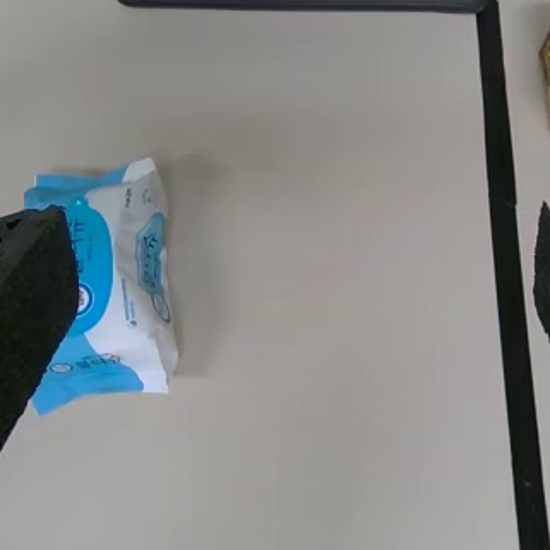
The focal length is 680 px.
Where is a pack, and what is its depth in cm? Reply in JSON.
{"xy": [113, 285], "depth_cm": 38.4}
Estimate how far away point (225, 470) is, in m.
0.397
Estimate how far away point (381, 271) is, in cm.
45.0
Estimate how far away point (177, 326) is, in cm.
43.3
